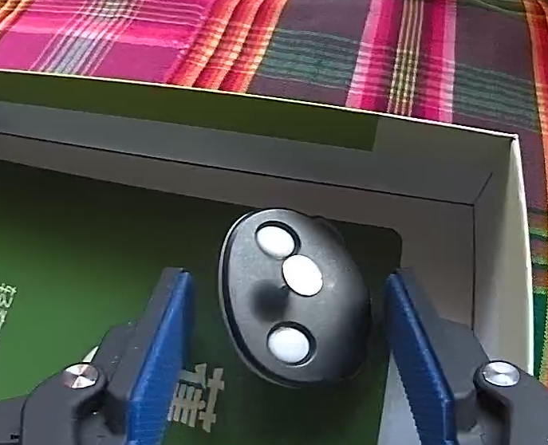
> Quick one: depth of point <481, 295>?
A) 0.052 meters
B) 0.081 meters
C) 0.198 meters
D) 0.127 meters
D) 0.127 meters
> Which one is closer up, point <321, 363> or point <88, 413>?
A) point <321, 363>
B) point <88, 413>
B) point <88, 413>
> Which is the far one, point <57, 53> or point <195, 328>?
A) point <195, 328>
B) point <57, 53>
B) point <57, 53>
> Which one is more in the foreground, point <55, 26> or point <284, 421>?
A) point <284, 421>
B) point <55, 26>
A) point <284, 421>
